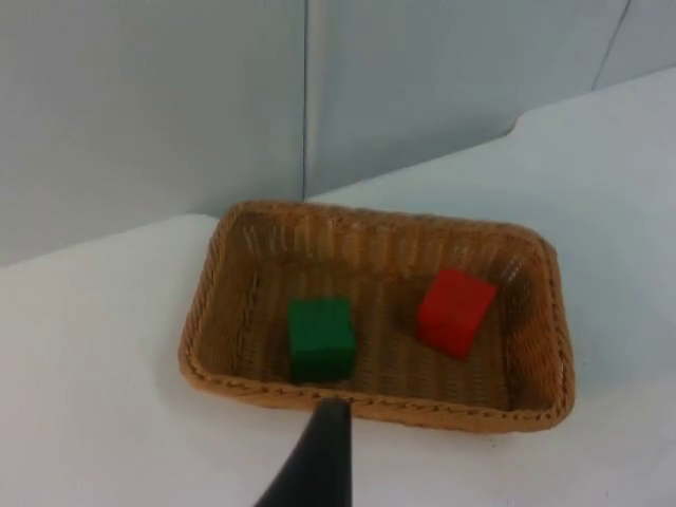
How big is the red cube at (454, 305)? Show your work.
Actual size ≈ 6.6 cm
Opposite edges: (436, 346), (468, 275)
Size in the image = √((468 - 436)² + (346 - 275)²) = 78 px
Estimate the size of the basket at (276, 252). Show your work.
Actual size ≈ 29.1 cm
Opposite edges: (194, 296), (567, 336)
Size in the image = √((567 - 194)² + (336 - 296)²) = 375 px
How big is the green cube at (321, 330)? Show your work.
Actual size ≈ 6.5 cm
Opposite edges: (320, 299), (324, 380)
Size in the image = √((324 - 320)² + (380 - 299)²) = 81 px
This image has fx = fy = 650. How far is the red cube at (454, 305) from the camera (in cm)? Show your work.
Distance from the camera = focal length · actual size / size in the image = 650 · 6.6 / 78 = 55.0 cm
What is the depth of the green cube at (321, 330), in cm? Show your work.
Distance from the camera = focal length · actual size / size in the image = 650 · 6.5 / 81 = 52.2 cm
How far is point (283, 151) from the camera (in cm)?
65.2
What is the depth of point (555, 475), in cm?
50.4
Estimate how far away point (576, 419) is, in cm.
53.5
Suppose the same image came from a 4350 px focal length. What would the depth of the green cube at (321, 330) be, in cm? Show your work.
Distance from the camera = focal length · actual size / size in the image = 4350 · 6.5 / 81 = 349.1 cm
